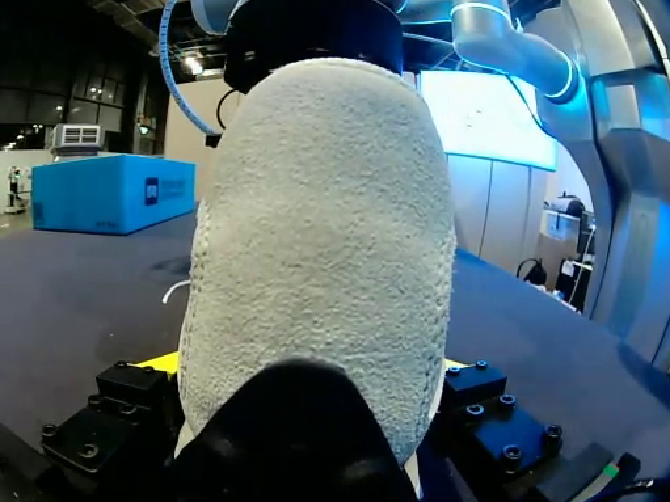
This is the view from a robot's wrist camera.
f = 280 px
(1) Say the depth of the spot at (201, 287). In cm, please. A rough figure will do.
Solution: The depth is 6 cm.
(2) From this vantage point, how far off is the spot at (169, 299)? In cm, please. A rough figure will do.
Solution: Approximately 20 cm.
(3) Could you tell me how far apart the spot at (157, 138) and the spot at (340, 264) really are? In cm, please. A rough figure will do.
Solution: About 638 cm apart.
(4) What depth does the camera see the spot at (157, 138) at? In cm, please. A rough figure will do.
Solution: It's 465 cm away.
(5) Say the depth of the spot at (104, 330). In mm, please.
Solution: Roughly 134 mm from the viewpoint.
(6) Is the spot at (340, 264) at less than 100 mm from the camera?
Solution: Yes
